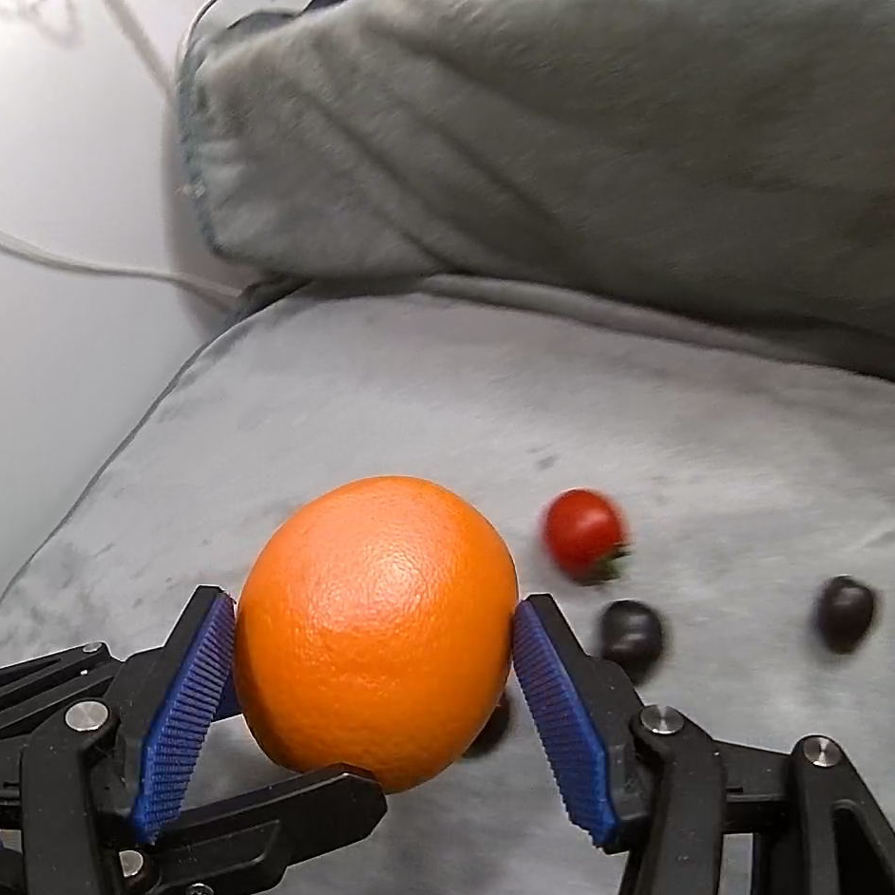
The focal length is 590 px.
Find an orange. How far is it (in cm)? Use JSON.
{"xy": [375, 632], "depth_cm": 10.5}
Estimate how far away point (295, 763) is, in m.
0.107
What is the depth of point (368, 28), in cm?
23.8
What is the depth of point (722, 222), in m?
0.198
